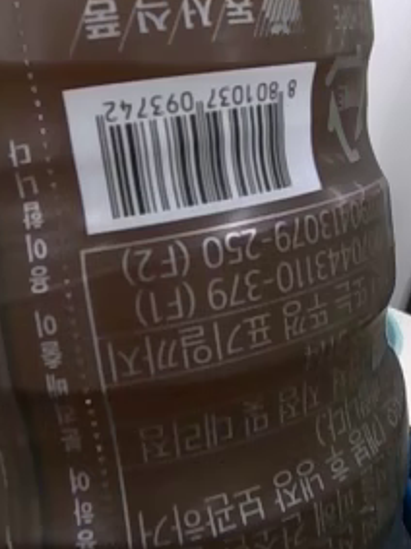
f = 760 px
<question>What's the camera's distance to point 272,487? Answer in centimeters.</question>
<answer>Around 7.1 centimeters.</answer>
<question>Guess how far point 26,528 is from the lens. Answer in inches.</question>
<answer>Looks like 2.7 inches.</answer>
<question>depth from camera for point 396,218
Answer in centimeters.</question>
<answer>It's about 135.1 centimeters away.</answer>
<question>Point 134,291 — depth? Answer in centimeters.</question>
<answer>6.4 centimeters or so.</answer>
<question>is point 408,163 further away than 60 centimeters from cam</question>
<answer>yep</answer>
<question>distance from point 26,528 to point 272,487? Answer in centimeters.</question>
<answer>Roughly 2.2 centimeters.</answer>
